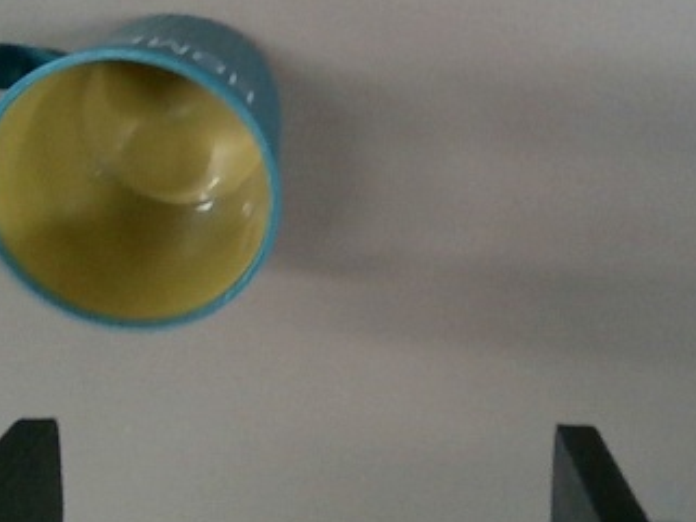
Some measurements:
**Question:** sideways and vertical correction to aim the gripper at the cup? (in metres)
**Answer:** 0.081 m to the left / 0.024 m up.

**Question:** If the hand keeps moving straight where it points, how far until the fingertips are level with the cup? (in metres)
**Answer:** 0.163 m.

